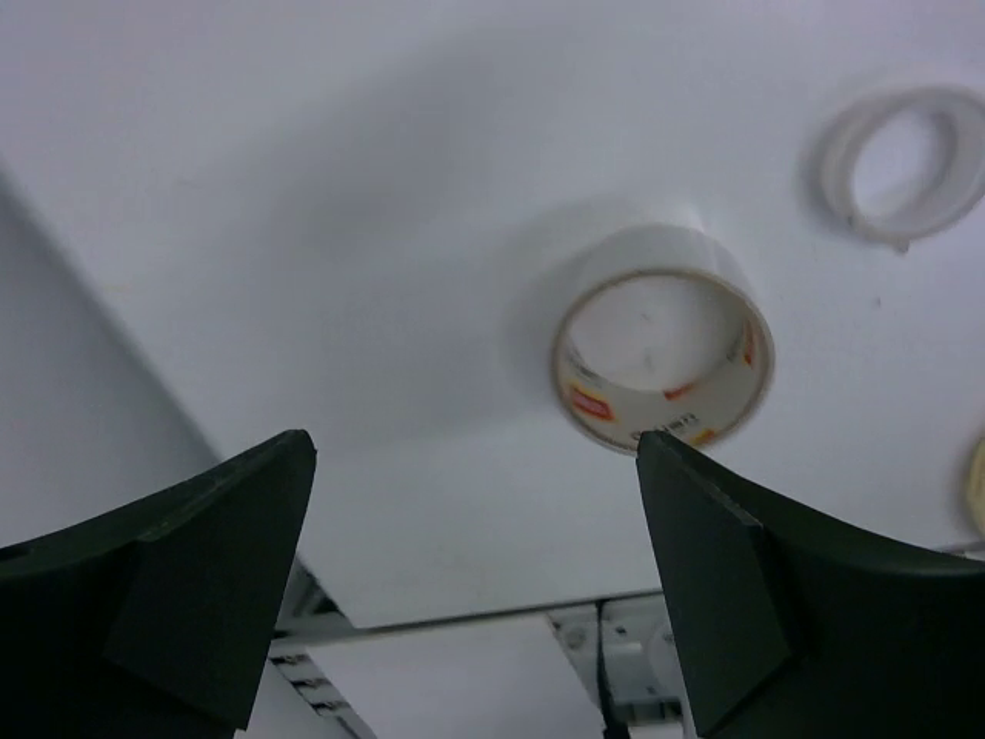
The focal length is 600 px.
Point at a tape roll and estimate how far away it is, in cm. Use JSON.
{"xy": [956, 191], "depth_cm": 21.7}
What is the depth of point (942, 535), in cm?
29.4
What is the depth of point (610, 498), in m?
0.324
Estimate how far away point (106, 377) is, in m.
0.404
